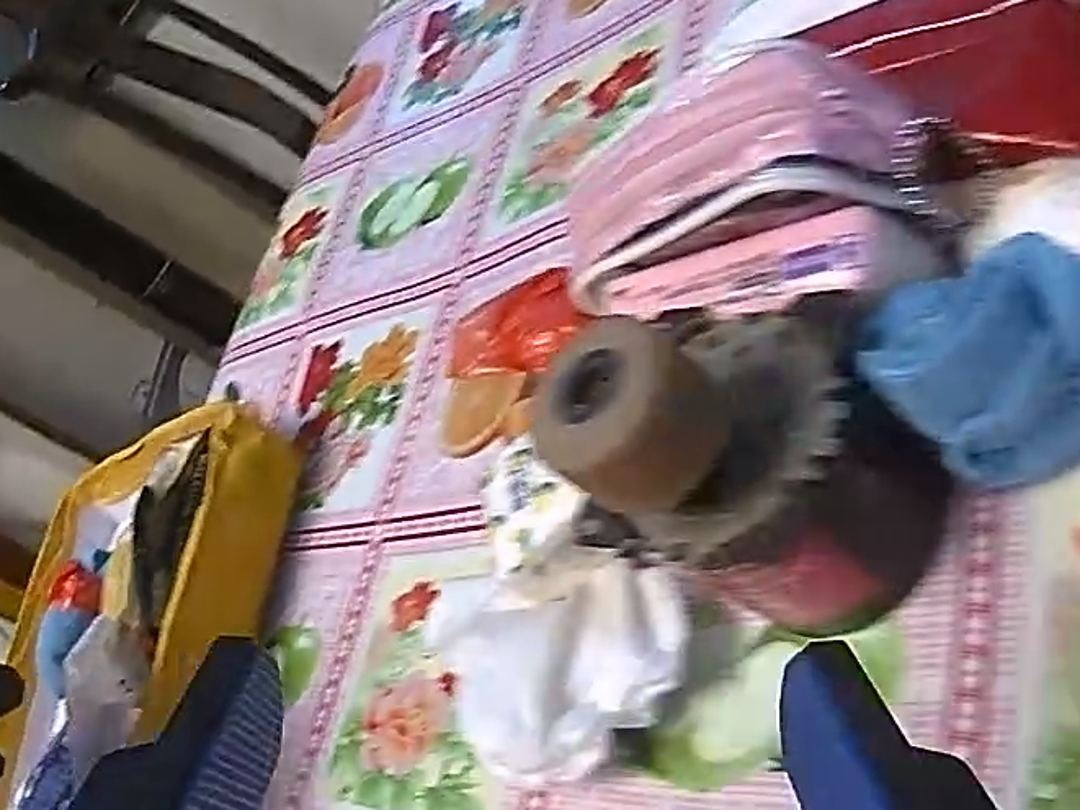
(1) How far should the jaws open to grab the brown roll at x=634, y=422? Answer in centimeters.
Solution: About 3.6 centimeters.
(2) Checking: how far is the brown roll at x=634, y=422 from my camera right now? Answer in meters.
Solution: I'd say 0.174 meters.
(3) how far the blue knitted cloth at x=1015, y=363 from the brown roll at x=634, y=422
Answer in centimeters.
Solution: I get 7.4 centimeters.
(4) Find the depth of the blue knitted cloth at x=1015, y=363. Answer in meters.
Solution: Its depth is about 0.174 meters.
